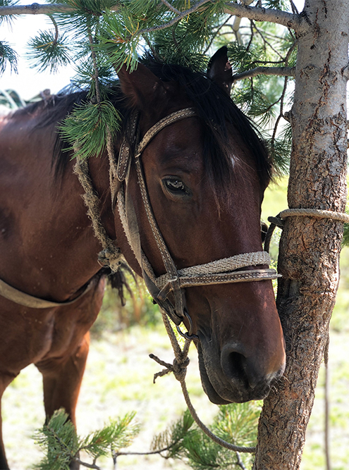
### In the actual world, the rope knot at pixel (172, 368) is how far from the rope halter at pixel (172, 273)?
My estimate is 7.9 inches.

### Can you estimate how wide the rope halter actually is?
About 8.6 inches, judging by the image.

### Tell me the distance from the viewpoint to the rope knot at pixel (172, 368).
Estimated at 47.0 inches.

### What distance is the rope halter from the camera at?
43.4 inches or so.

